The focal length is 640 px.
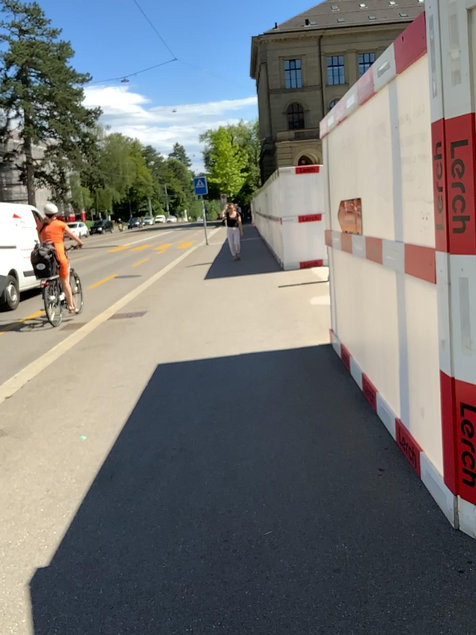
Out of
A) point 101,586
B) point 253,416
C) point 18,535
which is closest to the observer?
point 101,586

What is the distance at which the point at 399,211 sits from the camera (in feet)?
10.5

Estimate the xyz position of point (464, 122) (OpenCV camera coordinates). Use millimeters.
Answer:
(814, -701, 2284)

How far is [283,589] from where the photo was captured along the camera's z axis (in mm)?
2334

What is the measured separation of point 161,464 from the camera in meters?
3.63

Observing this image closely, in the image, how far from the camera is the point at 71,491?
11.3 feet

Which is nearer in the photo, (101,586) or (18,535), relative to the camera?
(101,586)

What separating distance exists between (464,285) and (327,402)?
2216mm

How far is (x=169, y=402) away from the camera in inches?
189

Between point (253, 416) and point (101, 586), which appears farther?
point (253, 416)

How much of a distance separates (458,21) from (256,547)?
2.15 meters

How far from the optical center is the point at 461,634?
2020mm

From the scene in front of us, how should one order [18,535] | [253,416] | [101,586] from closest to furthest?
[101,586] → [18,535] → [253,416]

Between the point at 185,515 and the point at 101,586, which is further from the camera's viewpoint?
the point at 185,515

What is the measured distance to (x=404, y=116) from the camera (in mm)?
3041

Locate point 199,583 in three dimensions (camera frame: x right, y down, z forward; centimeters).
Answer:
(-14, 100, 242)

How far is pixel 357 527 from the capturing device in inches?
107

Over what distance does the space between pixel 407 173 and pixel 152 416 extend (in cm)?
247

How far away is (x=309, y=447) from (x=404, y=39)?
2.20 m

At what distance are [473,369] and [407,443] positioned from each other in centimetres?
108

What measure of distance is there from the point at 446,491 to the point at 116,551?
1.44m

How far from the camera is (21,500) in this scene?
3329mm

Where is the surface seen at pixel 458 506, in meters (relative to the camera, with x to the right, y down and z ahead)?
(0.91, 0.78, 2.64)
